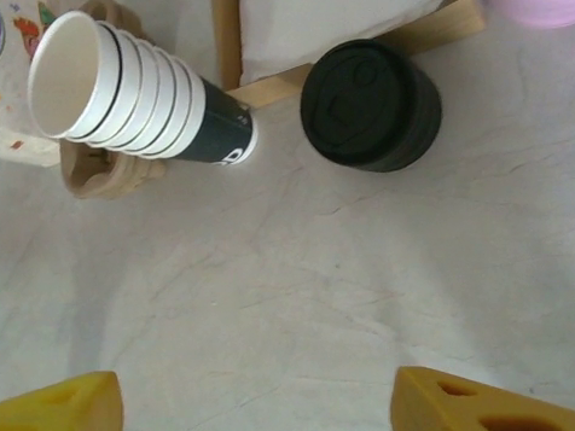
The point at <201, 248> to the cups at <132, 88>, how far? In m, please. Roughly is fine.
0.21 metres.
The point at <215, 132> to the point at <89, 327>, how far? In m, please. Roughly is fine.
0.33 metres.
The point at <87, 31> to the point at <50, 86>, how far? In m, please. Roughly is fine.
0.05 metres.
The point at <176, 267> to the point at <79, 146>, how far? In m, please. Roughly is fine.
0.17 metres.
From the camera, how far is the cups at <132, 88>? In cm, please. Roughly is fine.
32 centimetres.
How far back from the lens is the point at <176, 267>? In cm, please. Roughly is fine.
51 centimetres.
